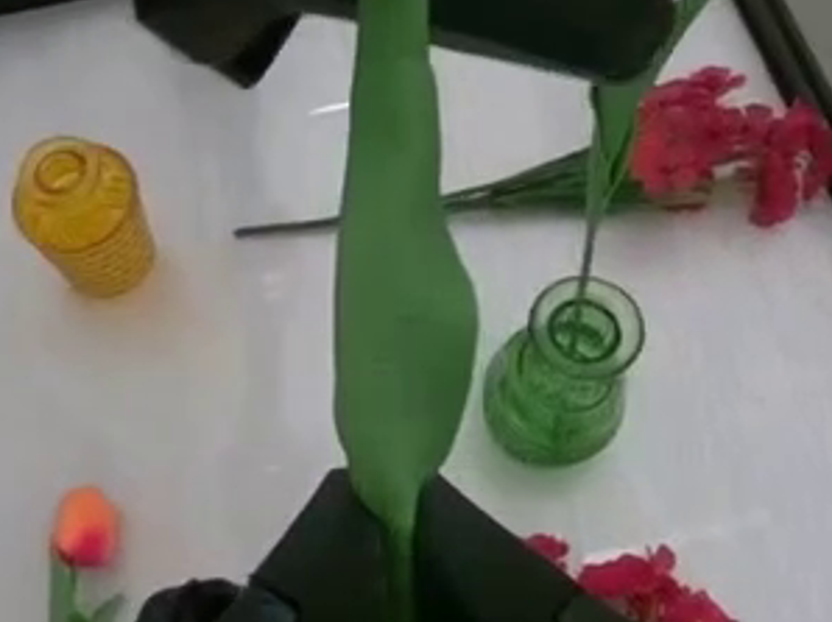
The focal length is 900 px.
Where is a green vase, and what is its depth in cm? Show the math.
Location: (556, 375)
Edge pixels: (497, 353), (623, 387)
Size in pixels = sqrt((623 - 497)^2 + (387 - 353)^2) = 131 px
True size: about 6.4 cm
Distance from the camera = focal length * true size / size in pixels = 900 * 6.4 / 131 = 44.0 cm
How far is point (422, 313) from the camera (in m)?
0.09
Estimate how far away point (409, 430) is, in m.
0.09
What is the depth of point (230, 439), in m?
0.53
